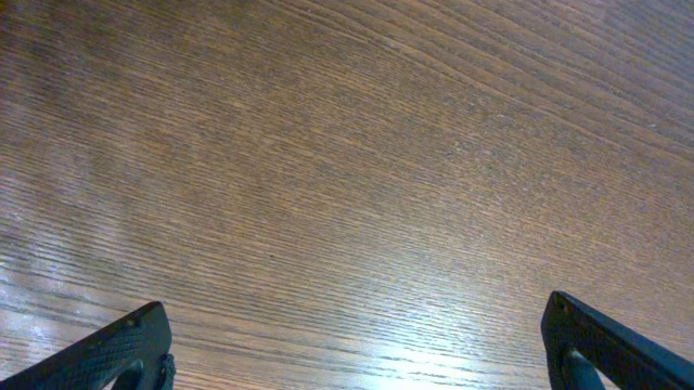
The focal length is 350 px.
Say the depth of the bare worktop at (358, 163). Use centimetres. Reply in plain English.
Answer: 17.0 centimetres.
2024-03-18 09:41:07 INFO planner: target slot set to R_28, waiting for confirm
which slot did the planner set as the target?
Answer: the target slot was set to R_28.
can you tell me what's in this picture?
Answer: it's a view down at an empty brown wooden surface, with two dark gripper tips poking in at the bottom corners.
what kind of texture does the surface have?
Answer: streaky wood grain
For this image, is the camera closer to the spot at (170, 158) or not, when compared with the spot at (415, 290)? Return a boolean.
Answer: true
From the spot at (415, 290), how far is the bare worktop at (358, 163) (centimetres)? Reply in plain English.
Answer: Around 7.4 centimetres.
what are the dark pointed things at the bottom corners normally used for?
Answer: gripping and picking things up
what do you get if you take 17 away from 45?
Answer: 45 minus 17 is 28.
